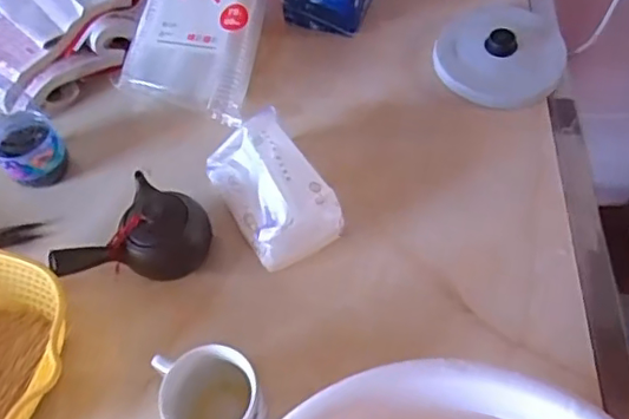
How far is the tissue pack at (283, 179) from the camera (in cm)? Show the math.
Edge pixels: (236, 128), (316, 252)
Real size ≈ 14.4 cm
Size in pixels = √((316 − 236)² + (252 − 128)²) = 148 px
Focal length ≈ 660 px
Depth = focal length × real size ÷ size in pixels = 660 × 14.4 ÷ 148 = 64.2 cm
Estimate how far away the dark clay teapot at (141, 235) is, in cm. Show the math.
Edge pixels: (50, 251), (209, 251)
Real size ≈ 14.8 cm
Size in pixels = 209 − 50 = 159 px
Depth = focal length × real size ÷ size in pixels = 660 × 14.8 ÷ 159 = 61.4 cm
